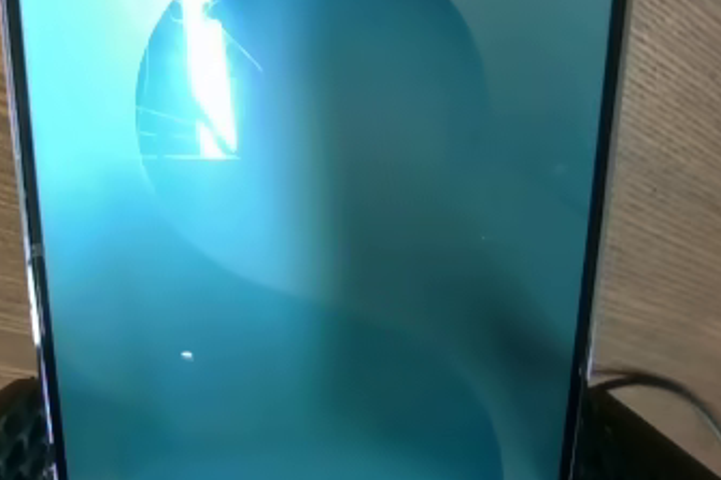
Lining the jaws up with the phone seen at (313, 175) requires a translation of 0.0 in right and 1.4 in up.
